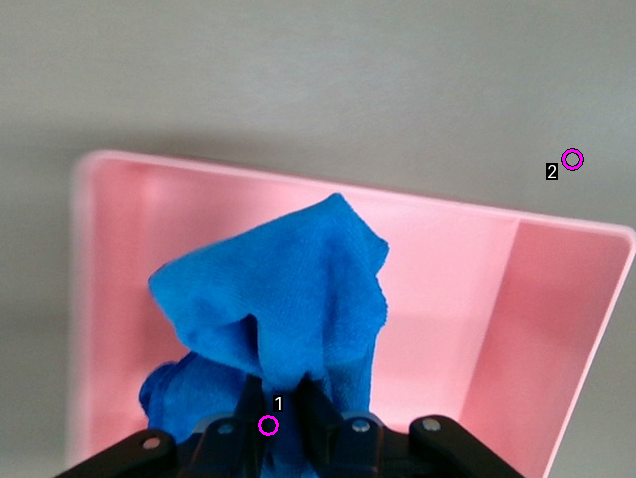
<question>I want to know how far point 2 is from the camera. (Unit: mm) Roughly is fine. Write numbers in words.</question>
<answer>Three hundred thirty-five millimetres.</answer>
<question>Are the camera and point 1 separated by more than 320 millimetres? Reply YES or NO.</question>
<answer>NO.</answer>
